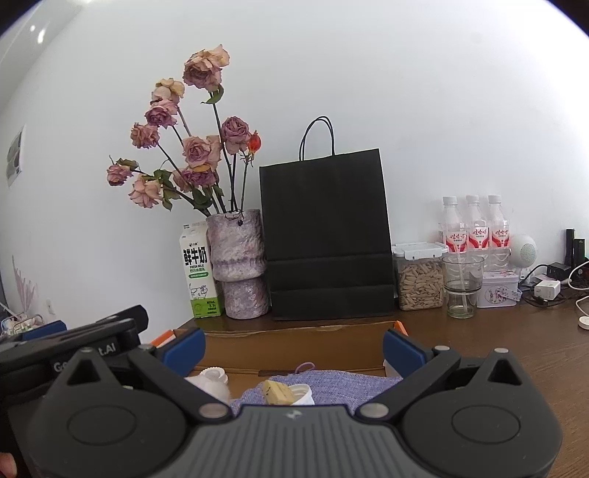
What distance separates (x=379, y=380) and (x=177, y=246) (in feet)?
2.25

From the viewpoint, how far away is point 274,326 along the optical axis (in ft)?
1.85

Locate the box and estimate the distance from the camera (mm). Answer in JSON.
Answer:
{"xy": [258, 353], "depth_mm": 368}

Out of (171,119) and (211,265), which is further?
(211,265)

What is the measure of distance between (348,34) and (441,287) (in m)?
0.67

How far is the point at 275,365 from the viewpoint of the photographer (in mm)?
367

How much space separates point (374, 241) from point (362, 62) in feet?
1.52

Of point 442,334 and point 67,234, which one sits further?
point 67,234

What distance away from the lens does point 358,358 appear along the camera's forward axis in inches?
13.49

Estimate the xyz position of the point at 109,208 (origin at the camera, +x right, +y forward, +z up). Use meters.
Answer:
(-0.660, 0.793, 0.203)

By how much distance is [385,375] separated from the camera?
12.65 inches

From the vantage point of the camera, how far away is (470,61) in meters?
0.46

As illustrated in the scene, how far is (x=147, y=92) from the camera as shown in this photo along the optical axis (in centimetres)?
67.5

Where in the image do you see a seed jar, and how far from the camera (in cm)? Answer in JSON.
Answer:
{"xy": [420, 279], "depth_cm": 50.9}

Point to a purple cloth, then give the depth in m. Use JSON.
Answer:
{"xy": [339, 382], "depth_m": 0.233}

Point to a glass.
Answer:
(462, 287)

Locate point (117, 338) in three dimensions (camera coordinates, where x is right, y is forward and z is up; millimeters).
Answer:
(-102, 128, -42)

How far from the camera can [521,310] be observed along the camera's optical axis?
15.79 inches

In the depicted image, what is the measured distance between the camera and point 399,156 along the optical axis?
0.57 metres

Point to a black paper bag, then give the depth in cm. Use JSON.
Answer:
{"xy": [326, 239], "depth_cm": 53.9}

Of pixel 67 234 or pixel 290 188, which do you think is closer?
pixel 290 188

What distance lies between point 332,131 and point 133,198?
0.46 meters
